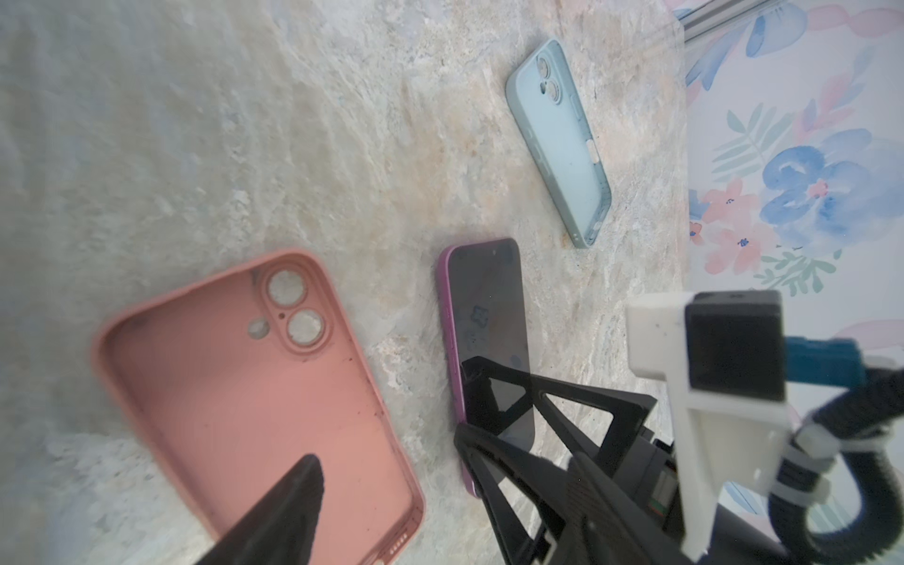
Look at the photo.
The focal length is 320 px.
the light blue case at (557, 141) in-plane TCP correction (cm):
right 9.7, then up 7.3
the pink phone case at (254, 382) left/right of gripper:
left
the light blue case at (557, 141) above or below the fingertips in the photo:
above
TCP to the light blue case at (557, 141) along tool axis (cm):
22.2
